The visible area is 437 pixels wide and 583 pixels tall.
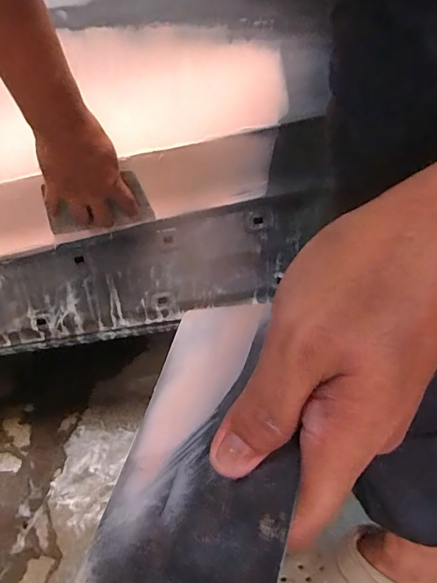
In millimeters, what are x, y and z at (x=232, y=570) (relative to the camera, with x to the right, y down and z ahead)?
(5, 93, 143)

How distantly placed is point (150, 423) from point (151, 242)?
1.515ft

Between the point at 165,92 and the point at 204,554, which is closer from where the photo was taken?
the point at 204,554

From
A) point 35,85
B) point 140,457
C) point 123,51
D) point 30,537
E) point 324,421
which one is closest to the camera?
point 324,421

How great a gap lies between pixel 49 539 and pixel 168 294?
0.41 meters

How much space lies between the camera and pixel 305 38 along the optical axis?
21.62 inches

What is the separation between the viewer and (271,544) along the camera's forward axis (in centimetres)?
14.0

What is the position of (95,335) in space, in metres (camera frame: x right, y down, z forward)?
(-0.200, 0.072, 0.706)

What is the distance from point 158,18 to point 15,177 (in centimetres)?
26.0

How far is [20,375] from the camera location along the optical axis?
3.537ft

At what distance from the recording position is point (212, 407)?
198 millimetres

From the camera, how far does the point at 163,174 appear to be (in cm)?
58.1

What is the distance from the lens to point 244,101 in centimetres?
56.9

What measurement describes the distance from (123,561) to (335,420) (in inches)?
4.21

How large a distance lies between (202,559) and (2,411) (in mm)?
952

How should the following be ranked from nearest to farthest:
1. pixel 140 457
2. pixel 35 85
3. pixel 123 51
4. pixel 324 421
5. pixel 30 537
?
1. pixel 324 421
2. pixel 140 457
3. pixel 35 85
4. pixel 123 51
5. pixel 30 537

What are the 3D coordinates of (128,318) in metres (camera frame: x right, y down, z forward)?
(-0.143, 0.043, 0.694)

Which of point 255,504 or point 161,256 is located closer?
point 255,504

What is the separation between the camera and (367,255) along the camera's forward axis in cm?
14.9

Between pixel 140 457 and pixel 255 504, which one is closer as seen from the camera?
pixel 255 504

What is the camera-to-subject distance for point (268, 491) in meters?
0.15

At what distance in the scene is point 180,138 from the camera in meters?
0.57

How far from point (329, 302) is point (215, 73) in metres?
0.50
